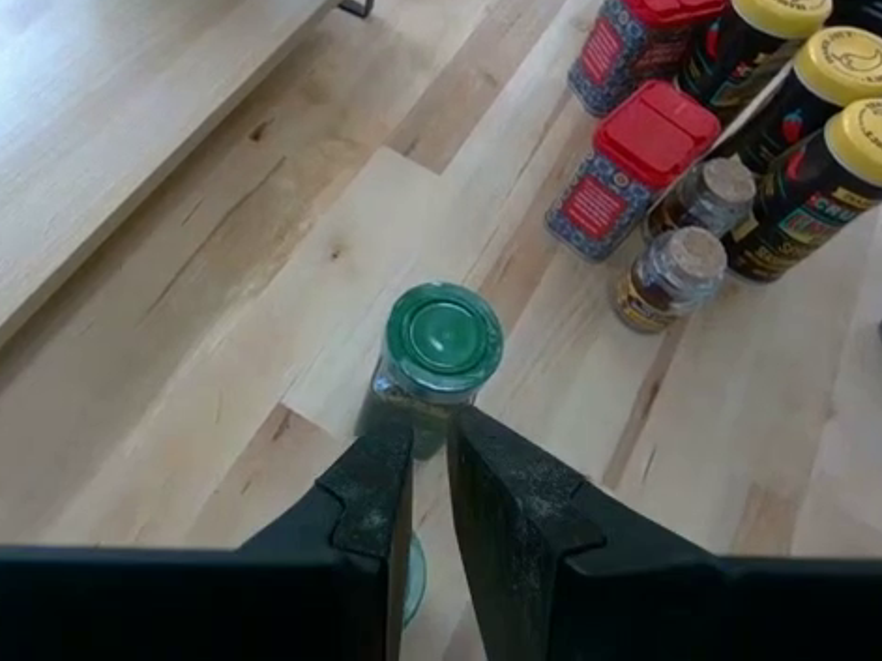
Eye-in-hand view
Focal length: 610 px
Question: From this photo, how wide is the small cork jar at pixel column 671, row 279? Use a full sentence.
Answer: To fit around the small cork jar at pixel column 671, row 279, the fingers should spread 41 mm.

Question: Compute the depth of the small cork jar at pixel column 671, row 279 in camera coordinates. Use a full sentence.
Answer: The distance between the lens and the small cork jar at pixel column 671, row 279 is 314 mm.

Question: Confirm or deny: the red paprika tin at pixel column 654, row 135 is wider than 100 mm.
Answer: no

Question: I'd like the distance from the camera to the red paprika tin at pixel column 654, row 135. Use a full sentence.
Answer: The depth of the red paprika tin at pixel column 654, row 135 is 312 mm.

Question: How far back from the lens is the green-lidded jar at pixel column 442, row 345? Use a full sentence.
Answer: Seen from the camera, the green-lidded jar at pixel column 442, row 345 lies at a depth of 222 mm.

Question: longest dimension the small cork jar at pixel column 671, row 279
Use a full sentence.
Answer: From one end to the other, the small cork jar at pixel column 671, row 279 is roughly 65 mm.

